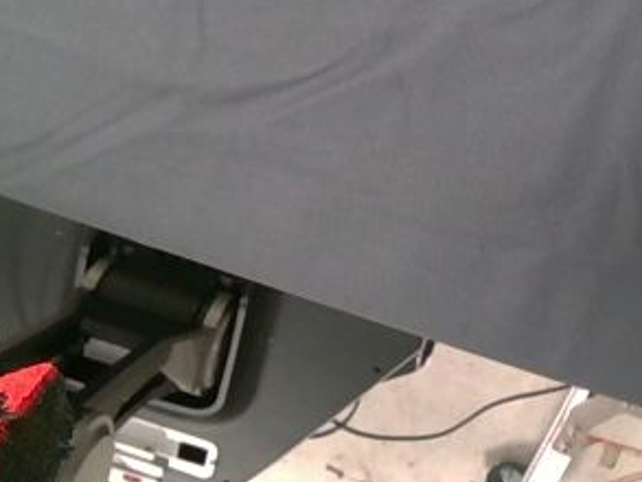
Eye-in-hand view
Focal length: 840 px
How much farther from the camera is the spot at x=336, y=340 than the spot at x=213, y=23, in millimeters? Number only.
Answer: 707
How much farther from the camera is the spot at x=79, y=351 than the spot at x=594, y=53, in millimeters? Number only.
Answer: 631
How much farther from the camera is the spot at x=509, y=452 than the spot at x=347, y=99, in millimeters? Number only.
Answer: 1048
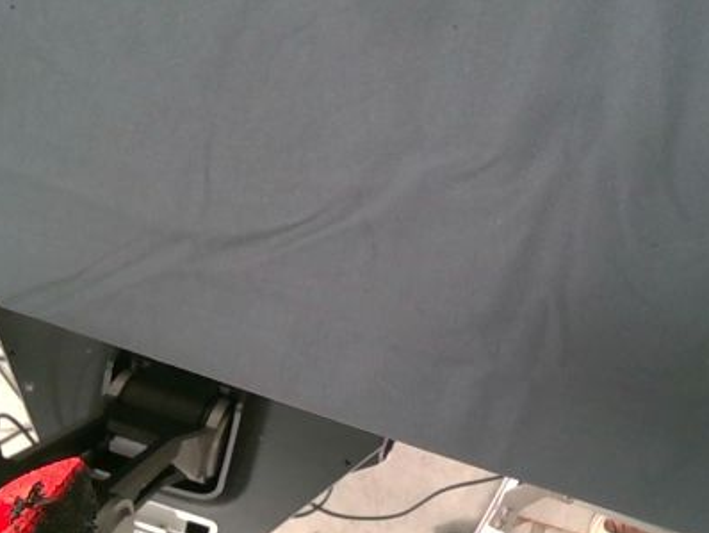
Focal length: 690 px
How much farther from the camera is the spot at x=228, y=371 than the spot at x=645, y=52, in millimeters? Number only.
Answer: 58
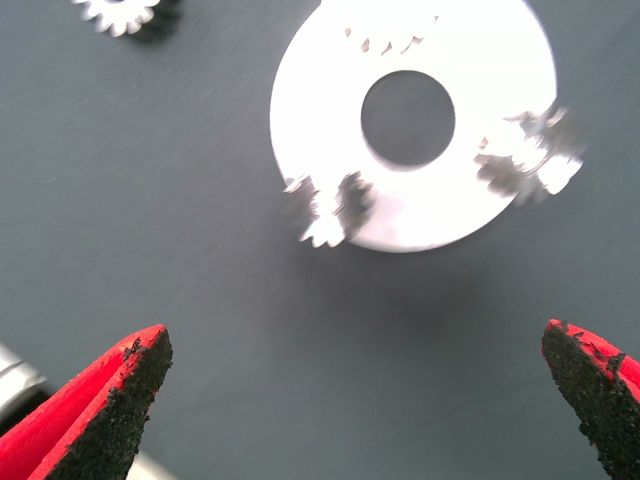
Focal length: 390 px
How much farther from the camera is the spot at x=267, y=401 than the spot at x=129, y=352, in millimeters? Number only.
Answer: 196
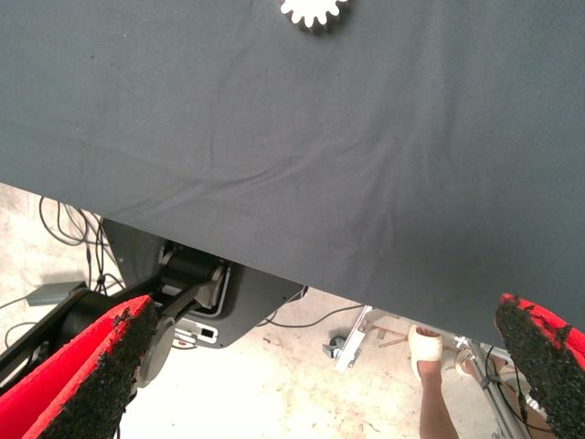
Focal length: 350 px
How much farther from the camera is the spot at x=57, y=172 than the spot at x=108, y=375, in millimeters? Number only.
Answer: 260
